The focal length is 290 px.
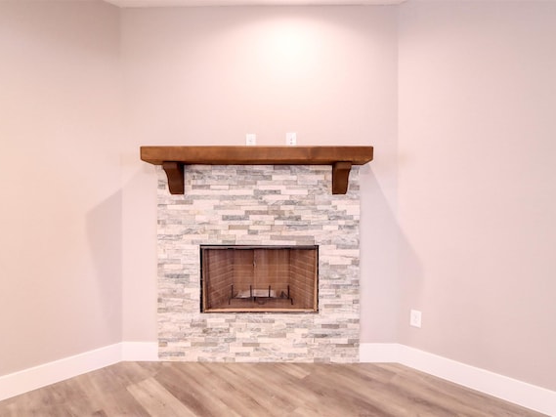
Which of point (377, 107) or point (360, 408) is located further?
point (377, 107)

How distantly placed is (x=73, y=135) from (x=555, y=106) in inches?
111

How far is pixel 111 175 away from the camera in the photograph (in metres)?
2.02

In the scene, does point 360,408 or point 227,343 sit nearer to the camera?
point 360,408

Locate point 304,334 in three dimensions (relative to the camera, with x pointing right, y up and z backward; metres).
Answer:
(0.18, -0.88, -2.02)

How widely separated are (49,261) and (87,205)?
1.33ft

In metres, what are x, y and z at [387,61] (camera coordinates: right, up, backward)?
(0.76, 1.03, -2.03)

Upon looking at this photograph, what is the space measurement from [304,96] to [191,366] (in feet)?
6.65

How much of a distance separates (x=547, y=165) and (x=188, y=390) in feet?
7.79

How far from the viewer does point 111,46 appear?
2011mm

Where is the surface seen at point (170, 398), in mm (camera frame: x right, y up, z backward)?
(-606, -1074, -1623)

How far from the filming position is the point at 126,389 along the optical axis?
1719 mm

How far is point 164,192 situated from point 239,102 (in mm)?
832

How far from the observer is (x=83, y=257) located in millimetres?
1925

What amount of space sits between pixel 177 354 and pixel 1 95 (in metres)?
1.93

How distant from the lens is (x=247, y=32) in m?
2.03

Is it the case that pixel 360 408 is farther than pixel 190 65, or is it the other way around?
pixel 190 65

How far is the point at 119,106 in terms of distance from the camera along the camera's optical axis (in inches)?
80.4

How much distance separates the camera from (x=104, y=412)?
1.52 metres

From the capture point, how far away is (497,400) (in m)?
1.65

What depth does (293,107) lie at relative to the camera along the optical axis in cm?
204
